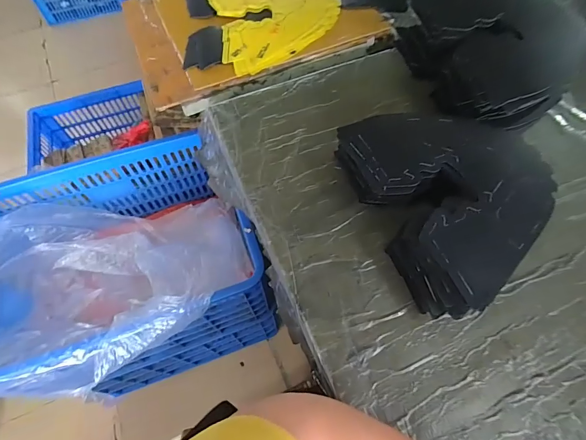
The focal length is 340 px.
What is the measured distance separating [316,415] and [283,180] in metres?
0.32

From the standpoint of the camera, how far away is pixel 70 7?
5.853ft

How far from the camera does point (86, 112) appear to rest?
1136mm

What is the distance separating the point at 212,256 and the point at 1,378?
382 mm

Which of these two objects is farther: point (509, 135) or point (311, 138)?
point (311, 138)

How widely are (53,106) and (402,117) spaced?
1131mm

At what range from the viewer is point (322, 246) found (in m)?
0.47

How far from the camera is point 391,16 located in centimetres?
67.6

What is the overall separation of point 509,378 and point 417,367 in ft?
0.35

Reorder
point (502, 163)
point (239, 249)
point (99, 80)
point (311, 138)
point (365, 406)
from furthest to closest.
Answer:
1. point (99, 80)
2. point (239, 249)
3. point (311, 138)
4. point (502, 163)
5. point (365, 406)

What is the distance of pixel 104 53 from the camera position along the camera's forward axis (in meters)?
1.65

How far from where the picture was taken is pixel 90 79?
1647 millimetres

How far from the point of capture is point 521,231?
383 mm

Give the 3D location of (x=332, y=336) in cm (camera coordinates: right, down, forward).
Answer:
(4.8, 14.0, 41.0)

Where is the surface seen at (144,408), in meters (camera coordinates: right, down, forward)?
(-0.458, 0.583, 1.059)

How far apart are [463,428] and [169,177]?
789mm

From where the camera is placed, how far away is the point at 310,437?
0.879ft

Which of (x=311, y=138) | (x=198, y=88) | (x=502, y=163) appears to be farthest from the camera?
(x=198, y=88)

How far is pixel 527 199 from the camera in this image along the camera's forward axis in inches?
15.82

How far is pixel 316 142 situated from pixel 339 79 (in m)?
0.14

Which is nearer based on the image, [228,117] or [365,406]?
[365,406]

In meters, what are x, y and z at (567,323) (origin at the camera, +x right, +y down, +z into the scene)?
(0.332, 0.125, 0.415)

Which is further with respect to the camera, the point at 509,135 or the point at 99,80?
the point at 99,80
